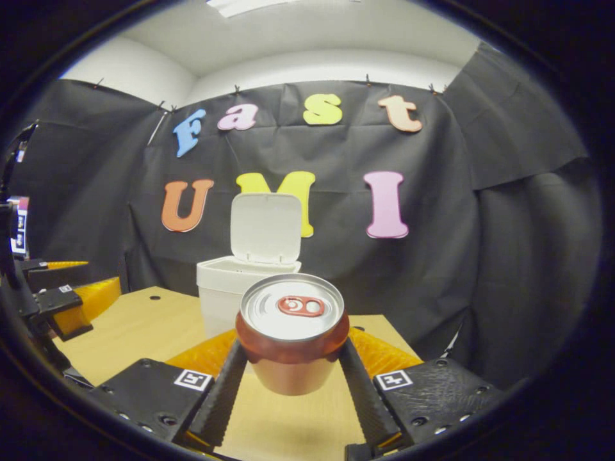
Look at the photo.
Operator: I want the one farther from the camera, the bin located at x=230, y=291 or the spot at pixel x=392, y=276.
Robot: the spot at pixel x=392, y=276
Operator: Work out how far the spot at pixel x=200, y=107 is from the camera's viewpoint. [inches]
Robot: 37.4 in
Operator: depth of the spot at pixel x=170, y=232
[inches]
Robot: 33.6 in
Operator: What is the distance between the camera and the spot at pixel x=148, y=221 in inches?
Robot: 33.5 in
Operator: Is it the case that the spot at pixel x=409, y=139 is closer to the camera than the spot at pixel x=241, y=135? Reply YES or NO.
Robot: YES
